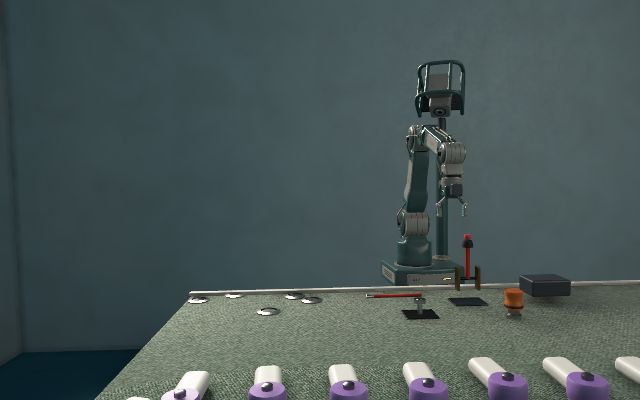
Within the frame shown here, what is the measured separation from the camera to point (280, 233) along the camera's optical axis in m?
3.314

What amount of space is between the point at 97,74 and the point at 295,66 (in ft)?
4.483

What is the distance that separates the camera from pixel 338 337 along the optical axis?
1.258 metres

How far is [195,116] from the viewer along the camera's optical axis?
3252 mm

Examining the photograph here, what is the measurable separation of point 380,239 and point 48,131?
243.6cm

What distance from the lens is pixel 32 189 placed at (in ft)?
10.649

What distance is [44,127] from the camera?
322.5cm

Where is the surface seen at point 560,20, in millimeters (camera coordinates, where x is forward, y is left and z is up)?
(3291, -1698, 1267)

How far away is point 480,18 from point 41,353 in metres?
3.882

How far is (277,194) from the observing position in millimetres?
3298

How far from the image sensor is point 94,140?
3.240 metres

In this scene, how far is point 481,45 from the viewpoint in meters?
3.284

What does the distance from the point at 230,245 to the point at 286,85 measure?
1.194 meters

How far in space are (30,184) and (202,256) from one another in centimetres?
128.7

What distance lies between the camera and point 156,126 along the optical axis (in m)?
3.248

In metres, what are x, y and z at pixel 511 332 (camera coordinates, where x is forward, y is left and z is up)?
(1.271, -0.522, -0.361)

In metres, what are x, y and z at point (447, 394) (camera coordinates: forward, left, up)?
(0.864, -0.236, -0.361)

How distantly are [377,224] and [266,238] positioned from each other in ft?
2.616
